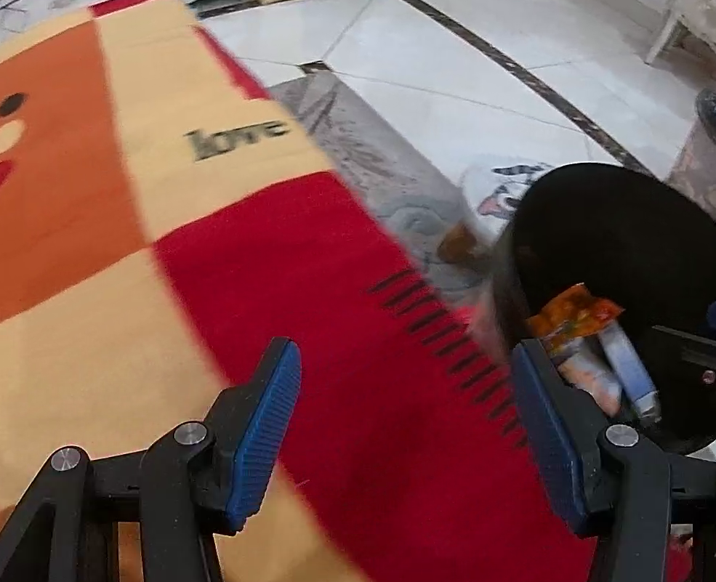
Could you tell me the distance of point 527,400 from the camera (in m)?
0.103

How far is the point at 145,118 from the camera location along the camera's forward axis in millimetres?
242

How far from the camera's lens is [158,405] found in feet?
0.504

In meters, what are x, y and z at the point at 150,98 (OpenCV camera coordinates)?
(-0.140, -0.122, 0.254)

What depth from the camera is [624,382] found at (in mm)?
294

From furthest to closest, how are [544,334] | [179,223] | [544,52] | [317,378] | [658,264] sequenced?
[544,52] > [544,334] > [658,264] > [179,223] > [317,378]

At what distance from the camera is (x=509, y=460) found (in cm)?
15.0

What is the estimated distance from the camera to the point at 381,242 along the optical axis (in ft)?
0.673

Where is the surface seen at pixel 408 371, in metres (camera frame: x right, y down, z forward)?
(0.019, 0.031, 0.168)

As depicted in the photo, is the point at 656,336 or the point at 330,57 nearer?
the point at 656,336

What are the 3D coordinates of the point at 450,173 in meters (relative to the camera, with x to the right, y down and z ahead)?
(0.203, -0.260, 0.955)

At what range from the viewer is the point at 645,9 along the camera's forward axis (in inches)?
67.13

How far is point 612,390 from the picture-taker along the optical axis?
277 millimetres

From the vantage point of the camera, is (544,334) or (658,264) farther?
(544,334)

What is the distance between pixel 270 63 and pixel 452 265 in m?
0.841

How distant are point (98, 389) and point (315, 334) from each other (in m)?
0.092

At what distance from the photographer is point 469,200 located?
2.257 feet

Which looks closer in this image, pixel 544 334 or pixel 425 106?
pixel 544 334

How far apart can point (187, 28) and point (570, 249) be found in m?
0.374

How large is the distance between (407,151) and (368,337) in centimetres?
88.5

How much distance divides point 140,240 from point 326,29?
141.6 cm

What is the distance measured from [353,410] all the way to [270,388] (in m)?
0.065

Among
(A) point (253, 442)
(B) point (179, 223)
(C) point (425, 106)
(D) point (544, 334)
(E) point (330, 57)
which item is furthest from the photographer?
(E) point (330, 57)
